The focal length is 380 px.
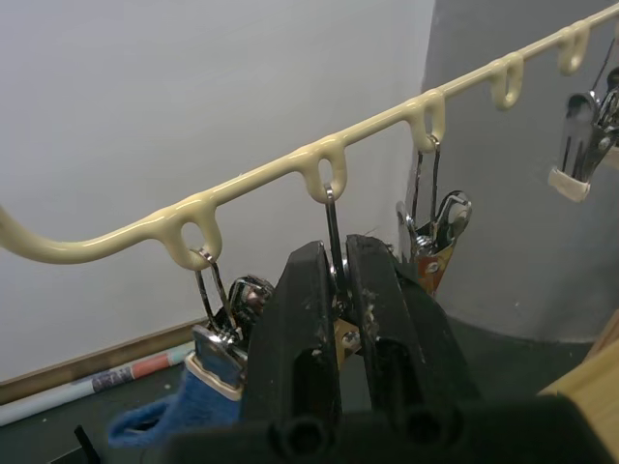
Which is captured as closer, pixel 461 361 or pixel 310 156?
pixel 461 361

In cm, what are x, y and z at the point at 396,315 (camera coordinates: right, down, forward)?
(1.6, 1.5, 6.9)

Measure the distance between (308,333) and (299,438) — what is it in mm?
20

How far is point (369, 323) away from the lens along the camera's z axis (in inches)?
2.68

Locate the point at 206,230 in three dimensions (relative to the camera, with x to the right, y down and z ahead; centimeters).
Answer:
(-2.9, 0.0, 11.1)

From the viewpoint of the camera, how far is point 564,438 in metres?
0.042

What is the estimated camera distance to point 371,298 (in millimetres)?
73

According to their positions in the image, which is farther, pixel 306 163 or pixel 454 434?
pixel 306 163

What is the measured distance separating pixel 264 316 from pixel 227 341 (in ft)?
0.193

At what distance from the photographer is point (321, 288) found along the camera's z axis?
0.263 ft

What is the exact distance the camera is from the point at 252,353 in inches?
2.70

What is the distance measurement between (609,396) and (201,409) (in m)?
0.351

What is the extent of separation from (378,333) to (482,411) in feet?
0.072

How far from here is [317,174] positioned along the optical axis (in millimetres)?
114

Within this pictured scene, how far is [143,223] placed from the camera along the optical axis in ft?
0.342

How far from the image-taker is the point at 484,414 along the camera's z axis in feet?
0.152

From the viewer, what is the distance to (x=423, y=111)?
12.8 centimetres

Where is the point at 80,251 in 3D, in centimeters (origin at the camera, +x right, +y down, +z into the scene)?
(-6.5, 0.6, 10.9)

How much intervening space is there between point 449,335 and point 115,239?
0.090 m

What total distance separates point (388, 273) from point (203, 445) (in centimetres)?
4.7
